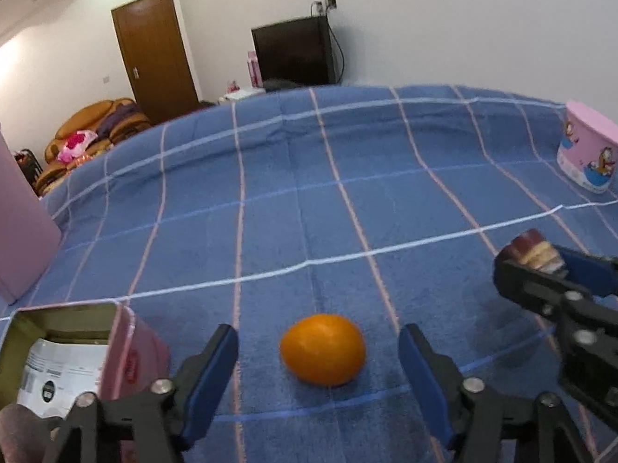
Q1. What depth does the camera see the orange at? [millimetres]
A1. 118 mm.

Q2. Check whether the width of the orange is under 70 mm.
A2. Yes.

